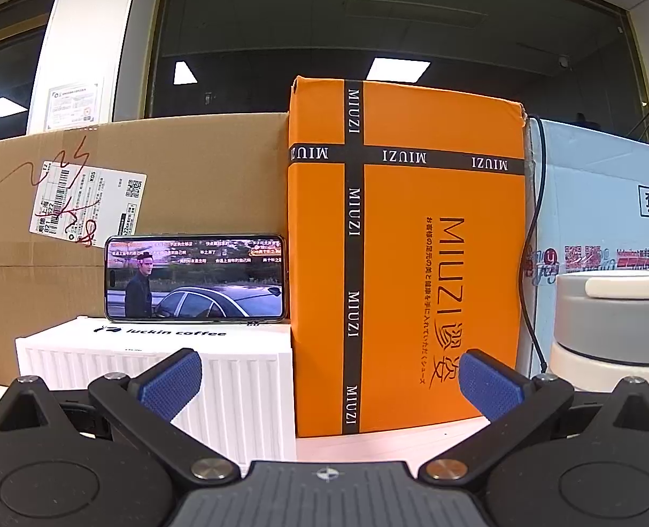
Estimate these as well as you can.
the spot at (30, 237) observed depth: 34.9 cm
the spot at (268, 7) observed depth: 247.0 cm
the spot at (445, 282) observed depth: 32.9 cm
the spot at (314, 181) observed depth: 30.6 cm
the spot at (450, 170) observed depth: 32.0 cm
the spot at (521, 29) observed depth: 259.7 cm
